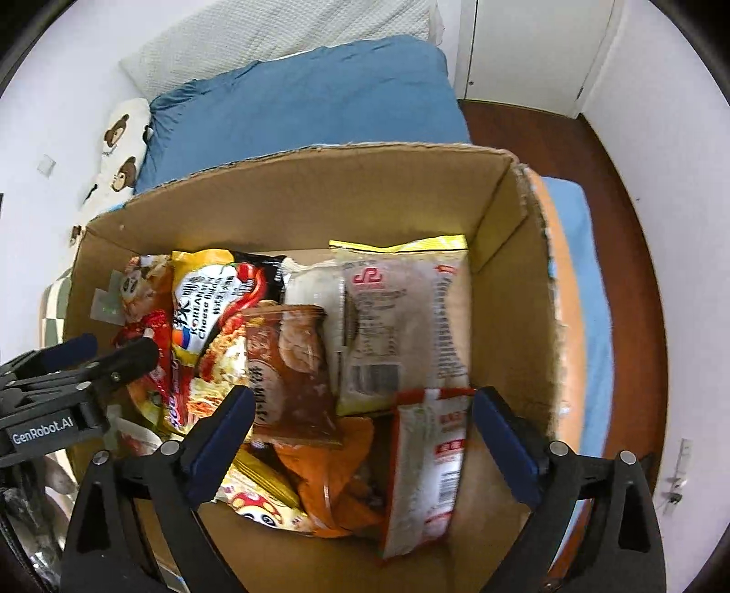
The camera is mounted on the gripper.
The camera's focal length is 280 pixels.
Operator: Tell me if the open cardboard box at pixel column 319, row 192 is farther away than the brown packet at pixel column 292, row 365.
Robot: Nope
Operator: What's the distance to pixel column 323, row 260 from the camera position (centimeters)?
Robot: 20.1
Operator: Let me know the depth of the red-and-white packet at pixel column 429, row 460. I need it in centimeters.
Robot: 14.7
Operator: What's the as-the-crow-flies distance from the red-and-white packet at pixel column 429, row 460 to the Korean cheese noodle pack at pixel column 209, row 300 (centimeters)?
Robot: 18.3
